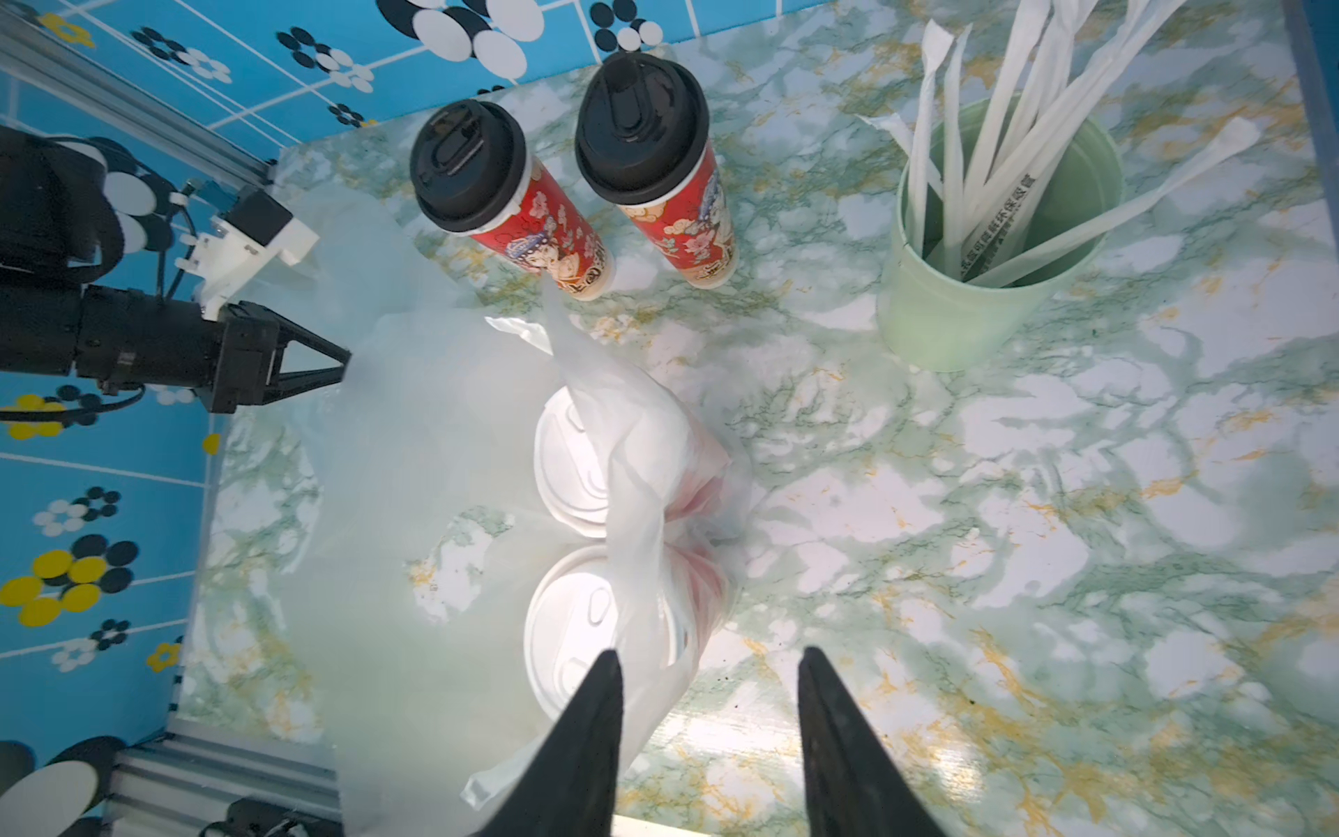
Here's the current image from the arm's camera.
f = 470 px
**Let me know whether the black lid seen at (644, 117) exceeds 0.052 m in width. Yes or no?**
yes

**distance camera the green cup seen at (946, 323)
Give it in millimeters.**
285 mm

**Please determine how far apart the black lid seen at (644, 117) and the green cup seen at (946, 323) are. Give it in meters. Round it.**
0.22 m

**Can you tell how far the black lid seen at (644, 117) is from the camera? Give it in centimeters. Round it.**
28 cm

